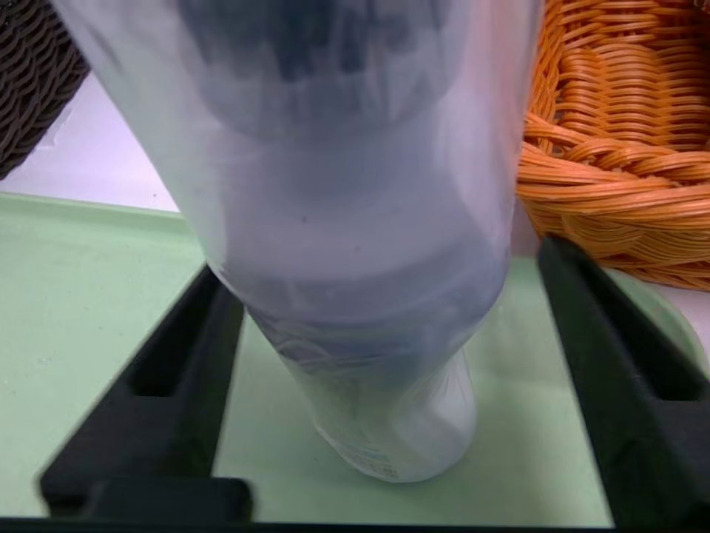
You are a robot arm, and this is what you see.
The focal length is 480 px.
Q1. Is the spot at <49, 431> nearer to the point the photo was taken from than the orange basket at <659, 181>?
A1. no

Q2. Depth estimate for the spot at <162, 203>, please. Don't use digits.
A2. twenty-three centimetres

Q3. Which would the camera see as farther away: the spot at <103, 360> or the spot at <65, 204>?
A3. the spot at <65, 204>

Q4. How far away does the spot at <708, 148> sit from the point where this was shot? Don't use digits.
A4. seventeen centimetres

Q5. The spot at <521, 510> — depth? Don't use digits.
A5. fourteen centimetres

Q6. how far between the orange basket at <659, 181> and the spot at <103, 360>
Don't use digits.
A6. nineteen centimetres

Q7. Is distance camera to the spot at <104, 442> smaller than 10 centimetres?
A7. yes

Q8. Give an estimate of the distance between the spot at <521, 510> and the spot at <49, 431>. Don't use digits.
A8. sixteen centimetres

